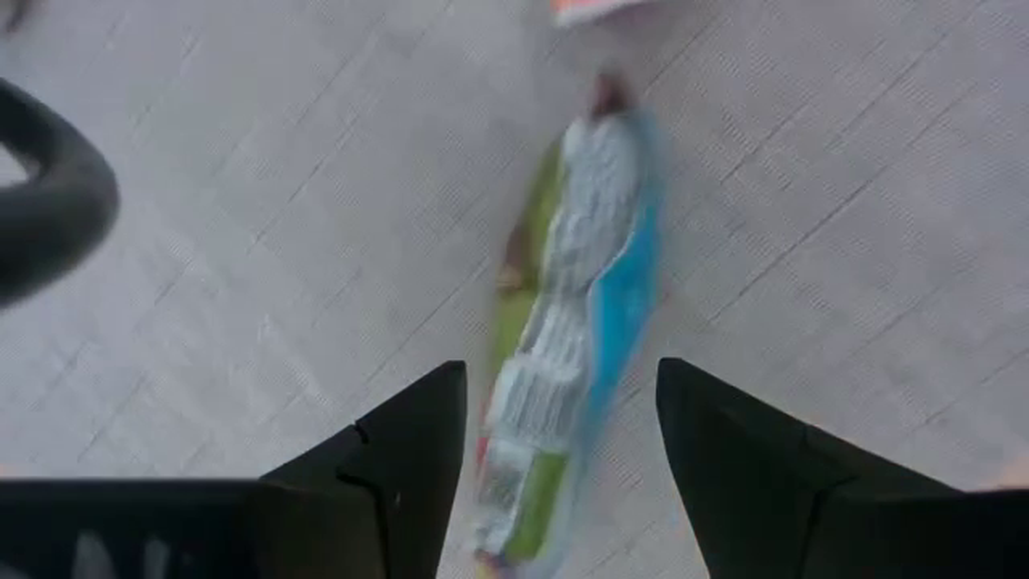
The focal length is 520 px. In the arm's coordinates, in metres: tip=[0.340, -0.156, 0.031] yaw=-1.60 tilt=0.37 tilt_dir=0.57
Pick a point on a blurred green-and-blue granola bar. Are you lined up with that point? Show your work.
Blurred green-and-blue granola bar: at (566, 348)
Going straight down, the gripper lands at: (576, 367)
Gap right in the picture ≈ -0.002 m
Gap up in the picture ≈ 0.005 m
Picture right, in the arm's axes = (cos(yaw), sin(yaw)) = (cos(-1.60), sin(-1.60)) = (-0.029, -1.000)
Picture up, in the arm's axes = (-sin(yaw), cos(yaw)) = (1.000, -0.029)
Move = gap right × picture right + gap up × picture up = -0.002 × (-0.029, -1.000) + 0.005 × (1.000, -0.029) = (0.005, 0.002) m
Goal = tip + move = (0.340, -0.156) + (0.005, 0.002) = (0.345, -0.154) m
Length of the move = √(0.005² + 0.002²) = 0.005 m
Lined up (within 0.02 m)? 0.005 < 0.02, so yes
